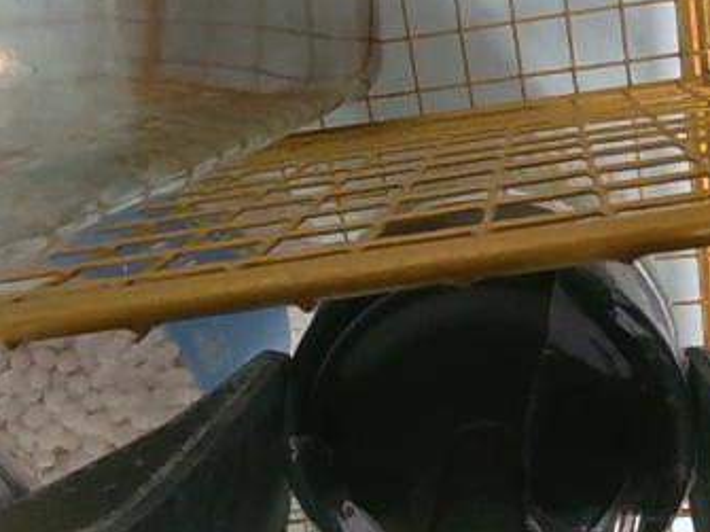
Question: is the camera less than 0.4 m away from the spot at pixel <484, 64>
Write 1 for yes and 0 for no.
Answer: 1

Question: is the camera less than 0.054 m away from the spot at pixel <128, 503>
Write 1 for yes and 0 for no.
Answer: 0

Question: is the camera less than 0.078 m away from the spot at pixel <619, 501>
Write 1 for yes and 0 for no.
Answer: 0

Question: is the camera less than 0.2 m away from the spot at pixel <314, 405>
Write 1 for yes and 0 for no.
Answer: 1

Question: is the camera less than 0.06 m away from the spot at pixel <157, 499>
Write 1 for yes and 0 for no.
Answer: 0

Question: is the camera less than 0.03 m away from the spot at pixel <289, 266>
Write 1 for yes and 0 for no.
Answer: 0

